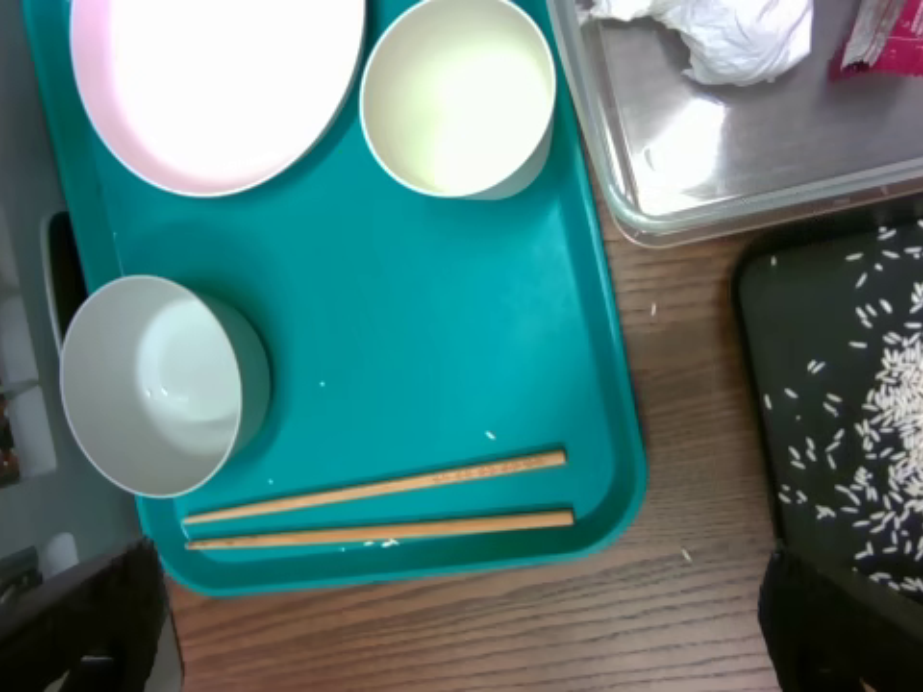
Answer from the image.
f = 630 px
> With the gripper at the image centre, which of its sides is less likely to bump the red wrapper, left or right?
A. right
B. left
B.
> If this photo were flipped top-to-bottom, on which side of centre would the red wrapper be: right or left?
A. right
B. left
A.
